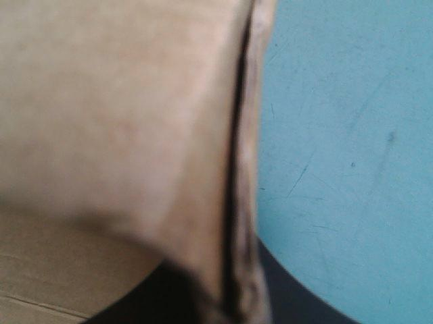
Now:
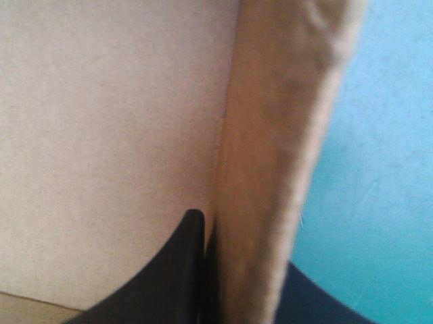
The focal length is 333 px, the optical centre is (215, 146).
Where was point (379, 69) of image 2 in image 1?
[309, 32]
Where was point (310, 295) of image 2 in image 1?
on the gripper
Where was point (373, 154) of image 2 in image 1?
[309, 73]
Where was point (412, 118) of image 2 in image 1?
[326, 55]
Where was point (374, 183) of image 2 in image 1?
[311, 89]
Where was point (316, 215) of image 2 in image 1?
[281, 107]
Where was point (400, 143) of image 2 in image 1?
[322, 67]
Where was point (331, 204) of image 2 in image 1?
[288, 100]
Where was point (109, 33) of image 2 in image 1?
[178, 9]
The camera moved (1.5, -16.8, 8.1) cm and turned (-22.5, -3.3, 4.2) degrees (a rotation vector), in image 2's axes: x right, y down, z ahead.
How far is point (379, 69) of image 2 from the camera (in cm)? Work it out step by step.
In image 1: (309, 32)
Lens distortion: small
Without the rotation = (309, 32) rotated by (22.5, 3.3, -4.2) degrees = (342, -163)
Parallax in y = -163 − 69 = -232 px
Pixels from centre = -163 − 146 = -309 px
Depth = (focal length × move down − pixels from centre × move ahead) ÷ parallax = (333 × (-16.8) − (-309) × 8.1) ÷ (-232) = (-5594.4 − (-2502.9)) ÷ (-232) = -3091.5 ÷ (-232) = 13.3 cm
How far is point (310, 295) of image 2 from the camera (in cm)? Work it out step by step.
In image 1: it moves with the camera, so can't triangulate
Depth by eye ≈ 7.0 cm
